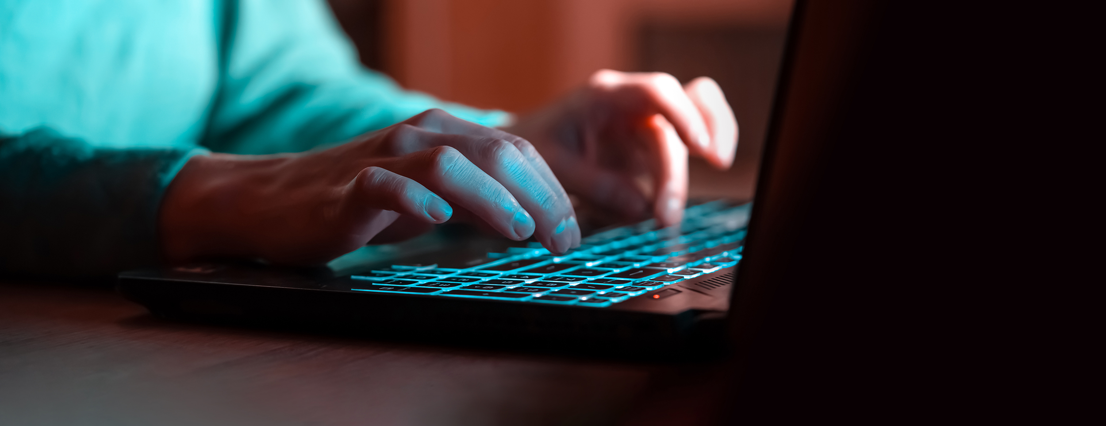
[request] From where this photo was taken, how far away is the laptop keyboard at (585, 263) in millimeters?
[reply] 617
